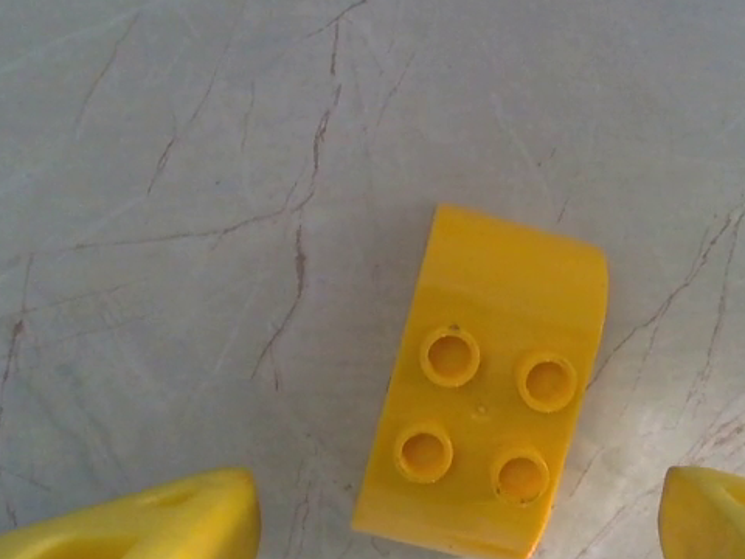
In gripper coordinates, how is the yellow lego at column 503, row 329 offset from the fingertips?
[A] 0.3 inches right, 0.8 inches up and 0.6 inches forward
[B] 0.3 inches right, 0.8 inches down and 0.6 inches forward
A
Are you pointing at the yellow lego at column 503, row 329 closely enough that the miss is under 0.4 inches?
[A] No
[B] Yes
A
